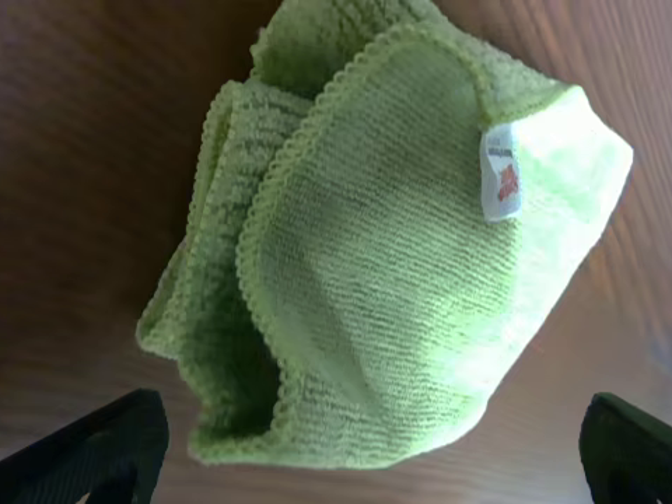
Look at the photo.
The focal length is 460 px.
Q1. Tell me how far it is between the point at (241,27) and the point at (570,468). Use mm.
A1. They're about 403 millimetres apart.

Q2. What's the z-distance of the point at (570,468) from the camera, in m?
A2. Approximately 0.36 metres.

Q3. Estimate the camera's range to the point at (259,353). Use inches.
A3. That's 4 inches.

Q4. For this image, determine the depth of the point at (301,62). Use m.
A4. Around 0.10 metres.

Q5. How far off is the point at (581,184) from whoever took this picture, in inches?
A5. 6 inches, roughly.

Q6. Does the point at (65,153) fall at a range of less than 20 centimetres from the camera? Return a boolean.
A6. true

